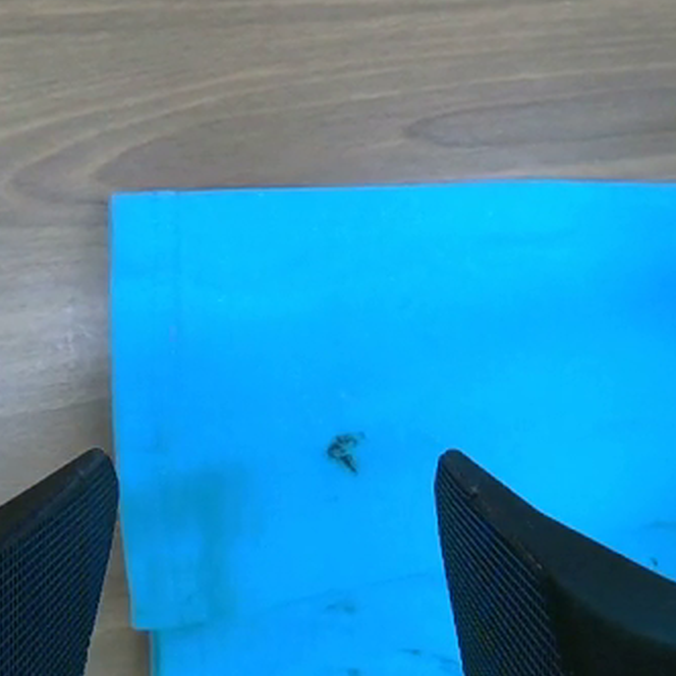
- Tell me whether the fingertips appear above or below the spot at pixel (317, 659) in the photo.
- Above
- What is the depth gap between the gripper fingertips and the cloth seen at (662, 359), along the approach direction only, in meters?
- Around 0.090m
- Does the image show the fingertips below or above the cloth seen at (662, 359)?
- Below
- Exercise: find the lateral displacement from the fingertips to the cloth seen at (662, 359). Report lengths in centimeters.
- Right: 12.5cm
